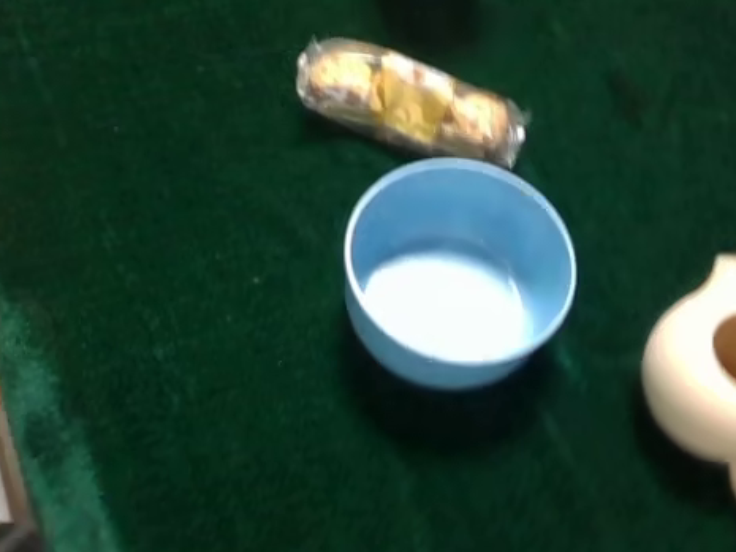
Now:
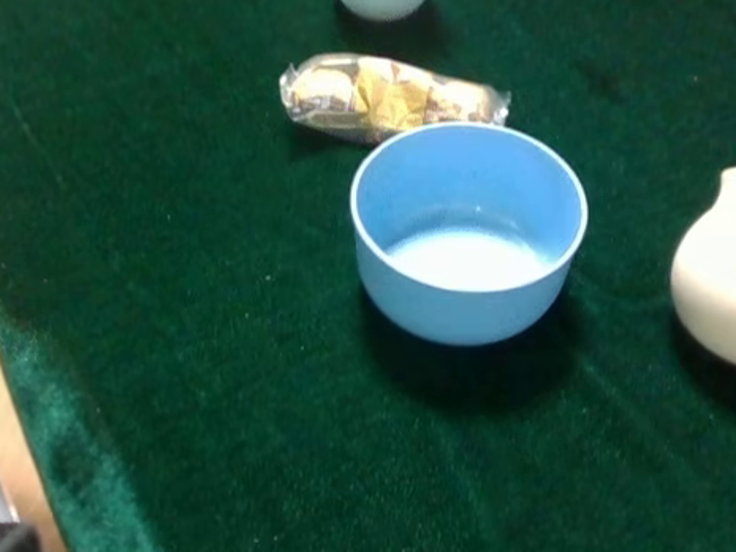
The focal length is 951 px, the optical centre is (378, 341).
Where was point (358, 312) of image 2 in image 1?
[338, 330]
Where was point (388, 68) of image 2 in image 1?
[410, 72]
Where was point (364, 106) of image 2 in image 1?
[380, 106]
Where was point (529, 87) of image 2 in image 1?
[553, 95]
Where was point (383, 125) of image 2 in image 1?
[396, 127]
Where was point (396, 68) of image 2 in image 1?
[418, 73]
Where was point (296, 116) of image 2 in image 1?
[309, 104]
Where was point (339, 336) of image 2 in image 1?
[317, 353]
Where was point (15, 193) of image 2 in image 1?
[15, 141]
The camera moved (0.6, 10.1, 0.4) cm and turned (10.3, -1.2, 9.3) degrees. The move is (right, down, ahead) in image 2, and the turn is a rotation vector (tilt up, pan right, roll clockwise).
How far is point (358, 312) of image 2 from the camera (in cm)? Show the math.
Match in image 1: (338, 330)
Lens distortion: small
With the camera's turn undone = (338, 330) rotated by (-10.3, 1.2, -9.3) degrees = (370, 507)
Parallax in y = 507 - 312 = 195 px
Pixels from centre = 507 - 341 = 166 px
Depth = (focal length * move down - pixels from centre * move ahead) / parallax = (951 * 10.1 - 166 * 0.4) / 195 = (9605.1 - 66.4) / 195 = 9538.7 / 195 = 48.9 cm
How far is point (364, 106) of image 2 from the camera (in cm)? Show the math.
Match in image 1: (380, 106)
Lens distortion: small
With the camera's turn undone = (380, 106) rotated by (-10.3, 1.2, -9.3) degrees = (376, 282)
Parallax in y = 282 - 106 = 176 px
Pixels from centre = 282 - 341 = -59 px
Depth = (focal length * move down - pixels from centre * move ahead) / parallax = (951 * 10.1 - (-59) * 0.4) / 176 = (9605.1 - (-23.6)) / 176 = 9628.7 / 176 = 54.7 cm
